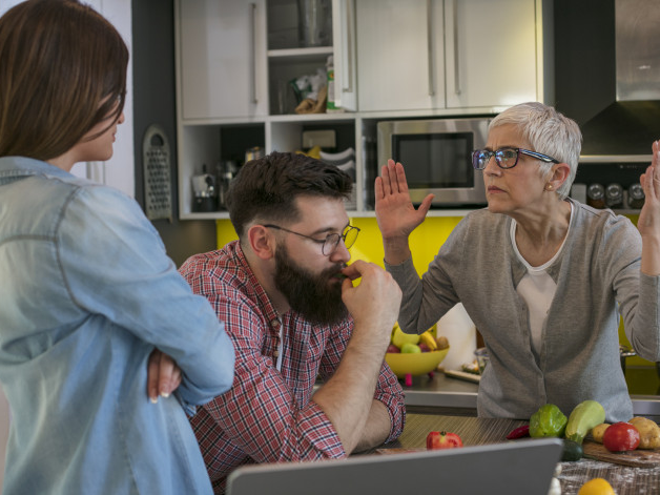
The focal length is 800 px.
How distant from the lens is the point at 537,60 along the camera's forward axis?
3353 mm

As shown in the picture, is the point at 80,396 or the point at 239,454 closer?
the point at 80,396

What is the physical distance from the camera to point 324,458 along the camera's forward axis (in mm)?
1447

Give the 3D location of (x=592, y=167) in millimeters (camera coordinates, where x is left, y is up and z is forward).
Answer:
(-1215, 370, 3711)

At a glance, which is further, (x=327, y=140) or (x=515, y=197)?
(x=327, y=140)

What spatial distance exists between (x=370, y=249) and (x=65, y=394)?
295 cm

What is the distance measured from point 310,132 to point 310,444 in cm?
268

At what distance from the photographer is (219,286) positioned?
5.47 ft

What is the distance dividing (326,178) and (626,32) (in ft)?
7.49

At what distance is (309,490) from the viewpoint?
93 centimetres

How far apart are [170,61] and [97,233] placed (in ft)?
9.53

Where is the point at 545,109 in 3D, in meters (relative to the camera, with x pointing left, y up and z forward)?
(-0.58, 0.37, 2.14)

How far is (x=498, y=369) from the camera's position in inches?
85.6

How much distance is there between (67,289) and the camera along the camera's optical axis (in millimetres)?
1061

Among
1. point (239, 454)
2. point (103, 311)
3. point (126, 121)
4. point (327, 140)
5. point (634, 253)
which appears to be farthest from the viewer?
point (327, 140)

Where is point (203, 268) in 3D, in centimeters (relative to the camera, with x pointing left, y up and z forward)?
(27, -4, 171)

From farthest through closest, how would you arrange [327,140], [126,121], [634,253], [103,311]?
[327,140] → [126,121] → [634,253] → [103,311]

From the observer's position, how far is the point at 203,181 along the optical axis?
153 inches

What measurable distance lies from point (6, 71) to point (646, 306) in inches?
55.1

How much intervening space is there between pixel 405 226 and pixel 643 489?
38.0 inches

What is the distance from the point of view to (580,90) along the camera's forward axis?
3744mm

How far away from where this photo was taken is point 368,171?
3.64m

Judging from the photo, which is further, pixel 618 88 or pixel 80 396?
pixel 618 88
